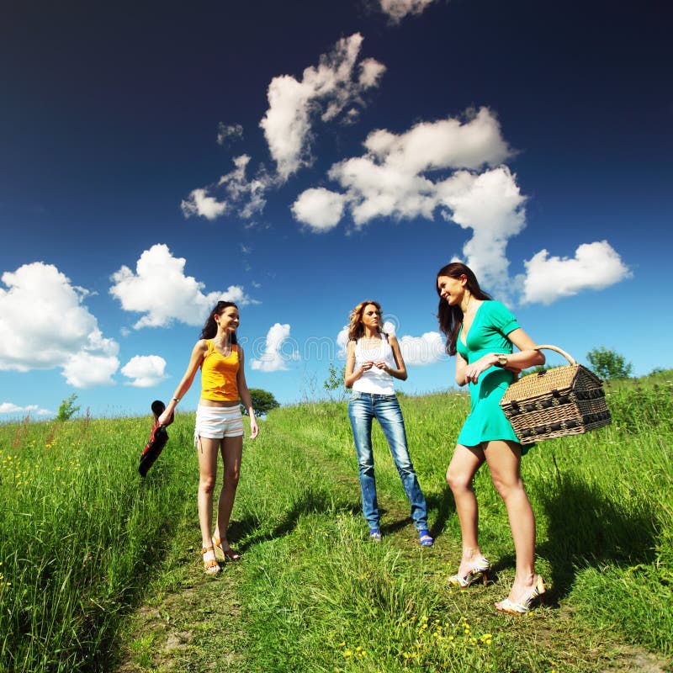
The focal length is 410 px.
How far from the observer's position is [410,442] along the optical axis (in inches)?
289

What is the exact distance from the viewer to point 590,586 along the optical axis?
3.01m

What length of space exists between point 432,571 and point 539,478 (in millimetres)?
1804

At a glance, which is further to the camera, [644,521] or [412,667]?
[644,521]

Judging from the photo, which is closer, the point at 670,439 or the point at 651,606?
the point at 651,606

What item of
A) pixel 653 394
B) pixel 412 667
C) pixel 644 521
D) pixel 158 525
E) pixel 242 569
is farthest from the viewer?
pixel 653 394

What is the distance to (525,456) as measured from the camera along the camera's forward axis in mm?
5316

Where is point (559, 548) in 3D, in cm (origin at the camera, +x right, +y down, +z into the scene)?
(197, 188, 365)

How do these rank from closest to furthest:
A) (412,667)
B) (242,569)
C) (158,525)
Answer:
(412,667)
(242,569)
(158,525)

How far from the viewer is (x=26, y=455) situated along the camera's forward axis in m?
8.41

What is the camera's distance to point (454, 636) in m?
2.53

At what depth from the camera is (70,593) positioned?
3043 mm

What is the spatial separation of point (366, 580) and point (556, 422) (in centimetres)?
165

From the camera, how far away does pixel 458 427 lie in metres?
7.12

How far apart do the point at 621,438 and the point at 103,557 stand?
6184mm

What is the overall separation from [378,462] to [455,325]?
14.7 ft

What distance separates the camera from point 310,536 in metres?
4.12

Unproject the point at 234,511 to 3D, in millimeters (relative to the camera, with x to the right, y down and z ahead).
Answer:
(-1379, 2367, 5570)

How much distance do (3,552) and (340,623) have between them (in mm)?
2628

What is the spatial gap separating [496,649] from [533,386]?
1.65 metres

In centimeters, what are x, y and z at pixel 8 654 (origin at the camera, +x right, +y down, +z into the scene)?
(-199, 193, 251)

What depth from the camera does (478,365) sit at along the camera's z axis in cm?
285

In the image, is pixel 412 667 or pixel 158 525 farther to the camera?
pixel 158 525
